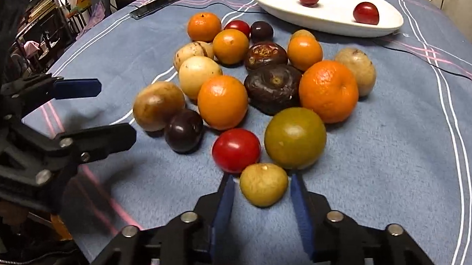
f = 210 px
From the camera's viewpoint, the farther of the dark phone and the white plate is the dark phone.
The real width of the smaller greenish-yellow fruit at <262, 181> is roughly 2.7 centimeters.
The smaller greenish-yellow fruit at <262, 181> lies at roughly 10.6 centimeters from the camera.
